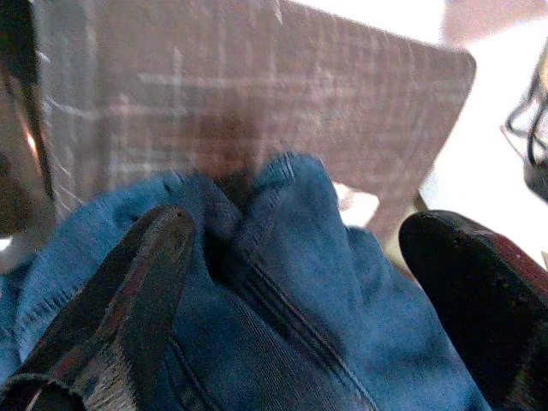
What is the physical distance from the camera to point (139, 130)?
22.2 centimetres

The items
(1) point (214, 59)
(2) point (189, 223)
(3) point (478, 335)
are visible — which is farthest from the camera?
(1) point (214, 59)

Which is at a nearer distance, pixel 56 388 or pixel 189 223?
pixel 56 388

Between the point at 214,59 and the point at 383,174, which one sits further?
the point at 383,174

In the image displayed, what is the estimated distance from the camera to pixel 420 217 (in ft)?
0.305

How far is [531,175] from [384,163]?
28.1 centimetres

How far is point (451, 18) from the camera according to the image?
0.975 feet

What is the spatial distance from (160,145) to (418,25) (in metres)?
0.237

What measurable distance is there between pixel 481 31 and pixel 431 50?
0.193 ft

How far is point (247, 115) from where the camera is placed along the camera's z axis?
9.94 inches

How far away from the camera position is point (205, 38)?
21.3 centimetres

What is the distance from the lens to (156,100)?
21.7 centimetres

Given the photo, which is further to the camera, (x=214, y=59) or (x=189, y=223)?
(x=214, y=59)

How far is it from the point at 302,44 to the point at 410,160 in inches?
6.53

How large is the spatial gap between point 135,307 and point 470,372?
0.238ft

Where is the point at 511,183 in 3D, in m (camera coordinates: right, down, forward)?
(0.312, -0.024, 0.446)

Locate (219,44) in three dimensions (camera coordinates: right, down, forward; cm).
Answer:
(-3.2, -10.0, 21.9)

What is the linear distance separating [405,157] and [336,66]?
12.5cm

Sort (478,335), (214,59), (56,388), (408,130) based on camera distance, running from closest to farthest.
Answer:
(56,388), (478,335), (214,59), (408,130)

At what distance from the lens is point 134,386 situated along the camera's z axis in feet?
0.205

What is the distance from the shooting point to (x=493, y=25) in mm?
314

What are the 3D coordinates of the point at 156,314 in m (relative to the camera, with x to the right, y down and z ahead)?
(-0.024, 0.023, 0.072)

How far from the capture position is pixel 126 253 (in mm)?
72
